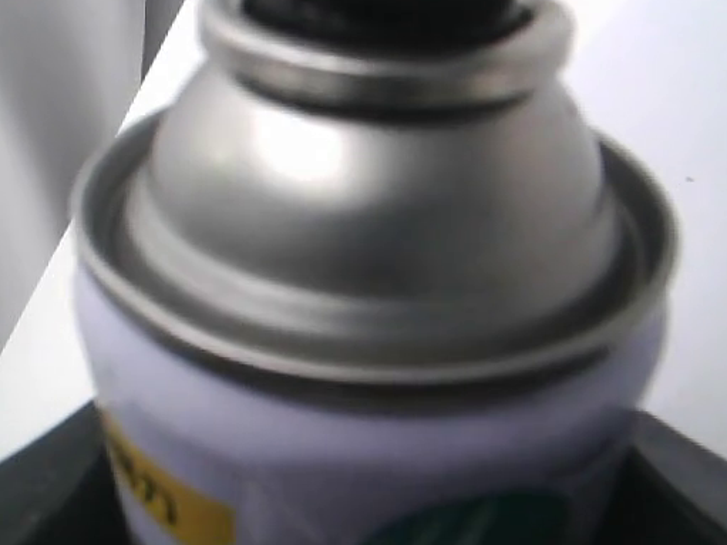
Give me the depth of the spray can at x=364, y=419.
Answer: 60 mm
Tell me how far into the scene the spot at pixel x=0, y=327 sits, measured from the camera.
Answer: 809 mm
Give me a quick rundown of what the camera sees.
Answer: A blurry close-up of an aerosol-style can fills most of the frame, with its domed shoulder and rim in view. Behind it are plain white and grey surfaces. Dark, out-of-focus shapes sit in the two lower corners, possibly parts of the gripper.
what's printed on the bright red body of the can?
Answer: The can's body isn't red, it's a pale lavender-white, with only part of a yellow patch and a dark green shape visible on it.
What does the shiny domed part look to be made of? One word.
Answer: Metal
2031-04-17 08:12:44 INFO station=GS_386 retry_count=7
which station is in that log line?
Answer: Station GS_386
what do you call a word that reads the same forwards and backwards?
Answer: It's called a palindrome.
